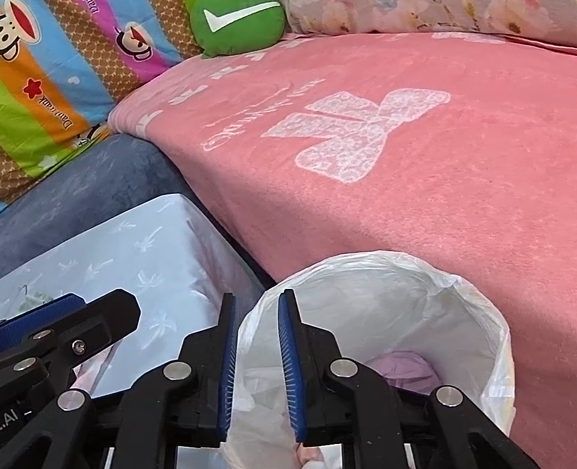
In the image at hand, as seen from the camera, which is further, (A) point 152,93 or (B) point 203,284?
(A) point 152,93

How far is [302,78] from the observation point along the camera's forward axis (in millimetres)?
698

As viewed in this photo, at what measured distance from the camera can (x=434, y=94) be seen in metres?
0.479

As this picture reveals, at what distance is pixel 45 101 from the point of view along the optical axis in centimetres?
82.0

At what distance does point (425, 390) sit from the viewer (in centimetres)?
35.2

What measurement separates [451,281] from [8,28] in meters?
1.200

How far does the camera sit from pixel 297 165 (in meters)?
0.427

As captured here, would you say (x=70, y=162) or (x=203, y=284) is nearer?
(x=203, y=284)

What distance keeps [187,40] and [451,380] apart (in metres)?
1.303

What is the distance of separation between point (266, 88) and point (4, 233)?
79.9 cm

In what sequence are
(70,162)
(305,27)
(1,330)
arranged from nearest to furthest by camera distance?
(1,330)
(70,162)
(305,27)

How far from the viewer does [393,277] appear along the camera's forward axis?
322 millimetres

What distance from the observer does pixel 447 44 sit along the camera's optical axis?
639 millimetres

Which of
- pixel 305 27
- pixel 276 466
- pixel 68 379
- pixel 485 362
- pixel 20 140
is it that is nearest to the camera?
pixel 68 379

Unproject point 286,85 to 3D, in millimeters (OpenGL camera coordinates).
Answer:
(0, 322, -697)

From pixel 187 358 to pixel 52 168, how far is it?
1162mm

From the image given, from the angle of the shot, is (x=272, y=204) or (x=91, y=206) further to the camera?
(x=91, y=206)

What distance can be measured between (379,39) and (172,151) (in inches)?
23.91

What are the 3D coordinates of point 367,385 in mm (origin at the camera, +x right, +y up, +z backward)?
(19, -36, -75)

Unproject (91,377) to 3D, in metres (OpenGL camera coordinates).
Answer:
(-0.211, -0.160, -0.310)

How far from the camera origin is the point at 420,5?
706mm

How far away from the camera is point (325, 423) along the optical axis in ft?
0.226

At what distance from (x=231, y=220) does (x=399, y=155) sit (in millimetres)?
332
